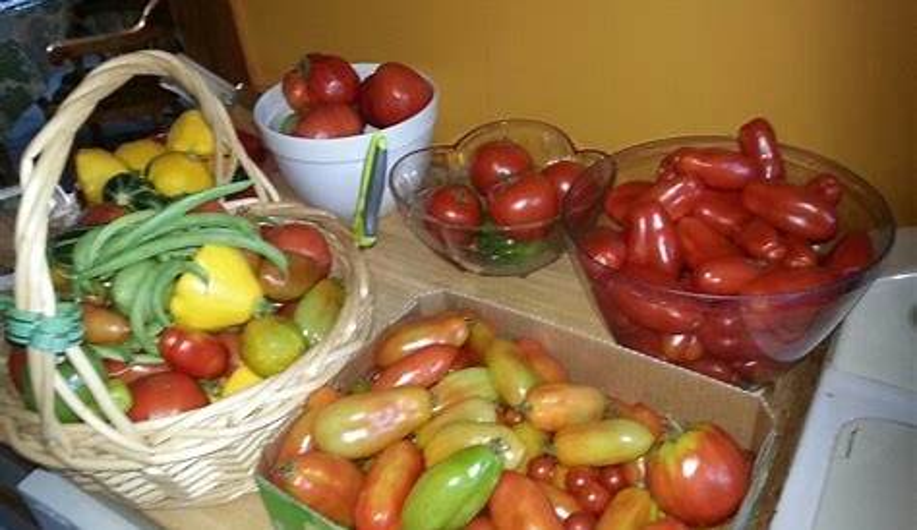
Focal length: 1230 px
How far off is the white ceramic bowl at [339, 153] from whoever took this picture (centimeters)? Roughly is fine.
Answer: ~117 centimeters
Is the yellow vegetable at [217, 291] more than 210 centimeters from where the picture was taken? Answer yes or no.
Answer: no
Tell me if the clear glass bowl at [726, 320] is beyond 60 centimeters from the camera. Answer yes or no.
Answer: yes
Depth reading at the roma tomato at [370, 420] (centimeters)? Roughly is fine.
Answer: ~89 centimeters
Please determine whether the point at [422, 115] is closer to the camera than the point at [242, 289]. Answer yes or no.
Answer: no
How far from the yellow vegetable at [217, 291] is the clear glass bowl at [726, 320] (centimeters)? Roughly is fine.
Answer: ~39 centimeters
what's the real distance the roma tomato at [370, 420] to the point at [422, 115]
[centimeters] Roughly is fine.
Answer: ~40 centimeters
Could you estimate how far the point at [163, 310] is from the camera (centimeters)? Roughly is fine.
Answer: ~96 centimeters
